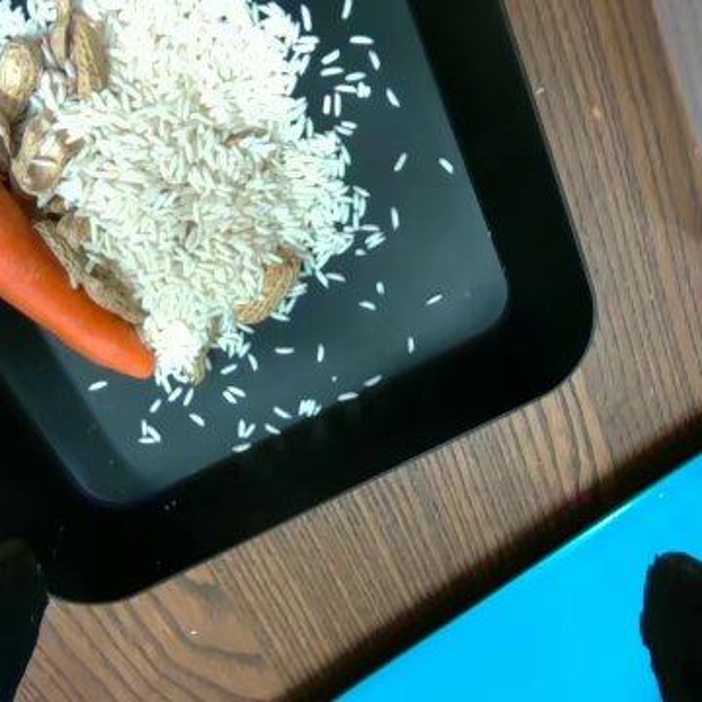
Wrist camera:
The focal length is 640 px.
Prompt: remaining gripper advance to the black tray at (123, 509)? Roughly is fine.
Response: 0.10 meters.

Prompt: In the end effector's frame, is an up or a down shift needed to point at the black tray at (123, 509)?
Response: Down.

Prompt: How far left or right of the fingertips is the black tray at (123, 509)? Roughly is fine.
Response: 0.08 meters left.

